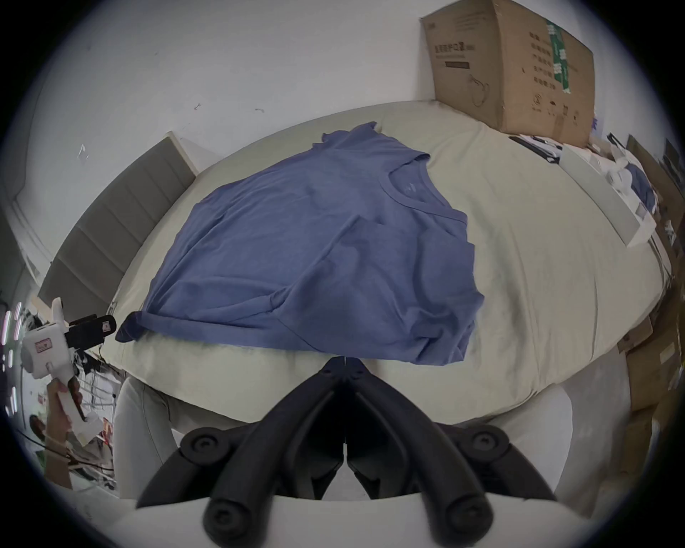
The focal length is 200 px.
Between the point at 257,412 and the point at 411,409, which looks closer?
the point at 411,409

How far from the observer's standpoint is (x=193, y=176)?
3.197ft

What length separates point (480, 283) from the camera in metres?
0.179

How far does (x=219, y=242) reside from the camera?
341 millimetres

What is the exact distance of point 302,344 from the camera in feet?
0.630

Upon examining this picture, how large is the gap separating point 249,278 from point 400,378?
0.722 ft

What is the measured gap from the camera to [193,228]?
425 mm

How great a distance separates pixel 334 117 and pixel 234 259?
842 millimetres

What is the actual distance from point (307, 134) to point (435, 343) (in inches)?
31.06

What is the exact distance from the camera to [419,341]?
6.55 inches

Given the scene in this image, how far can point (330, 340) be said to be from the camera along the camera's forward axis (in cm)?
18.3

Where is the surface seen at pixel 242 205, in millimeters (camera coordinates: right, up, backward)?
(-222, 153, -401)

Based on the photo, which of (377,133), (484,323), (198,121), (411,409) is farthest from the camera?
(198,121)

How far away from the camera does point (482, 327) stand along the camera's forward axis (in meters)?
0.155

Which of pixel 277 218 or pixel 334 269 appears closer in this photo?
pixel 334 269

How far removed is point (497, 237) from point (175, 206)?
1.159 metres

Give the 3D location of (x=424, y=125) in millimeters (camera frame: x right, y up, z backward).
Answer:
(243, 440, -461)

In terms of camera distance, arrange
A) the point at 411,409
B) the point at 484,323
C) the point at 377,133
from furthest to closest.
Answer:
1. the point at 377,133
2. the point at 484,323
3. the point at 411,409

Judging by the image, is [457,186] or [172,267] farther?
[172,267]

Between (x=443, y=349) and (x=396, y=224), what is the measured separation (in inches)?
6.26

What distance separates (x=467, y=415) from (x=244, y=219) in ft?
1.469

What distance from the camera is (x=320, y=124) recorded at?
0.713m

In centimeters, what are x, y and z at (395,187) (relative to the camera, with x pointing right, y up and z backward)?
(8.4, 13.7, -29.4)
